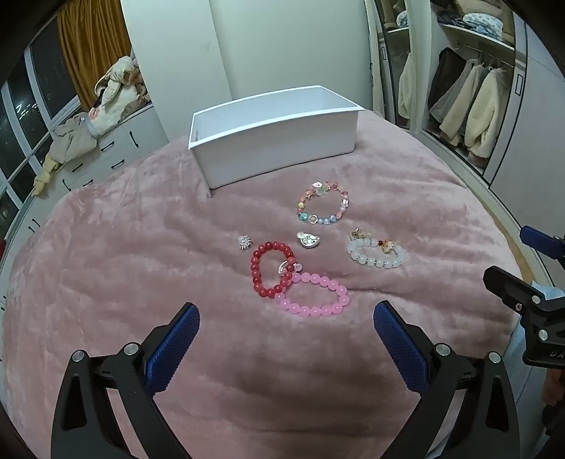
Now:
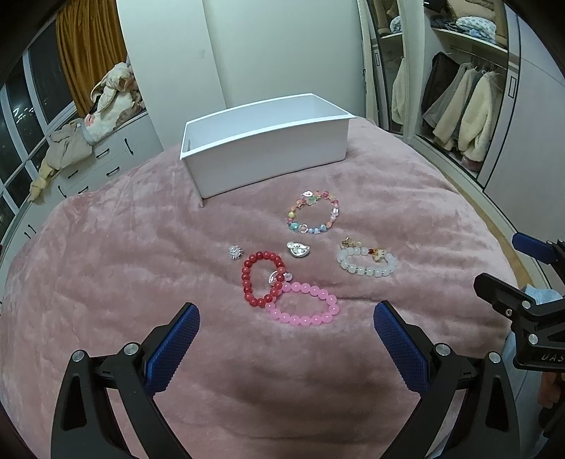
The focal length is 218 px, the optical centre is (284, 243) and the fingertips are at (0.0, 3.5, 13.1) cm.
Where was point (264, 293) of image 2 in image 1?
[273, 283]
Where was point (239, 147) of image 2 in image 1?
[248, 137]
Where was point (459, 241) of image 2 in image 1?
[467, 235]
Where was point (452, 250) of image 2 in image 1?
[460, 244]
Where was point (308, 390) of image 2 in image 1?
[316, 382]
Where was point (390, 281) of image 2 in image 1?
[399, 273]
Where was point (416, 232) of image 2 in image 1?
[425, 224]
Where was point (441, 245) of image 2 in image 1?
[449, 238]
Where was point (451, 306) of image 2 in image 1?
[459, 299]
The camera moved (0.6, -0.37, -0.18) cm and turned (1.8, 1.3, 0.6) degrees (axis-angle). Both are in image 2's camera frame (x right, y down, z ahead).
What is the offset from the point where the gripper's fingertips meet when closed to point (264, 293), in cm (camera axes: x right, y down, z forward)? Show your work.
In image 1: (273, 283)
Lens distortion: small
With the camera's turn undone = (273, 283) rotated by (-1.8, -1.3, -0.6) degrees = (268, 290)
Parallax in x = 268 - 264 = 4 px, too small to triangulate
Depth ≈ 25.1 cm
Right of the camera ≈ -2.3 cm
Down from the camera ≈ 6.0 cm
Offset = (right, down, depth) - fingertips = (-2.3, 6.0, 25.1) - (0.0, 3.5, 13.1) = (-2.3, 2.5, 12.0) cm
Between the fingers? no
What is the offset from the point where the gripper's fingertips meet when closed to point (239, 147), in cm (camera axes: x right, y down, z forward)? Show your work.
In image 1: (248, 137)
Lens distortion: small
With the camera's turn undone = (248, 137) rotated by (-1.8, -1.3, -0.6) degrees = (242, 145)
Parallax in x = 242 - 239 = 3 px, too small to triangulate
Depth ≈ 29.9 cm
Right of the camera ≈ -6.7 cm
Down from the camera ≈ -14.4 cm
Offset = (right, down, depth) - fingertips = (-6.7, -14.4, 29.9) - (0.0, 3.5, 13.1) = (-6.7, -17.9, 16.8) cm
Between the fingers? no
